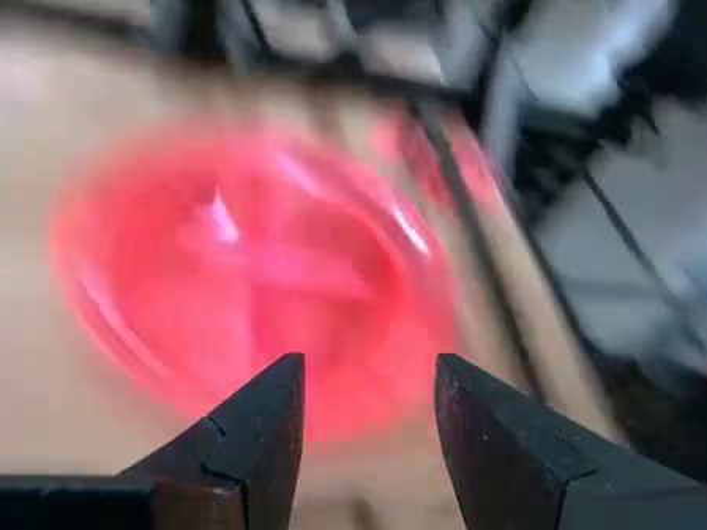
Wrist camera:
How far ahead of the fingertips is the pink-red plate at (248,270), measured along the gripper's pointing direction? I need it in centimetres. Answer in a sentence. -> The forward offset of the pink-red plate at (248,270) from the gripper's fingertips along the approach axis is 11.7 centimetres.
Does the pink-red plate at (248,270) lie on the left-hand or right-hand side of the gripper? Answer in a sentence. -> Measured against the claw, the pink-red plate at (248,270) lies left.
